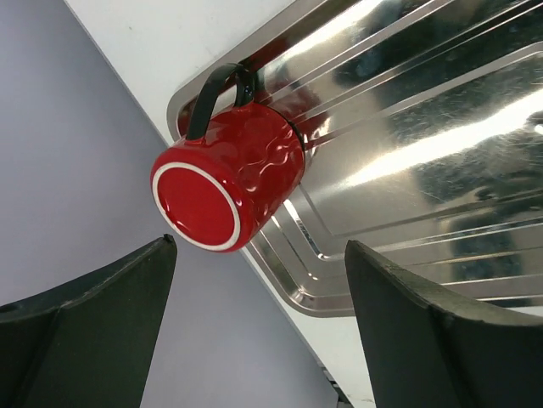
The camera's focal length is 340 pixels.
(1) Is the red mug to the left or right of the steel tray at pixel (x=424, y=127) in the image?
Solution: Left
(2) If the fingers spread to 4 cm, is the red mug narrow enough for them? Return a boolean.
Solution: False
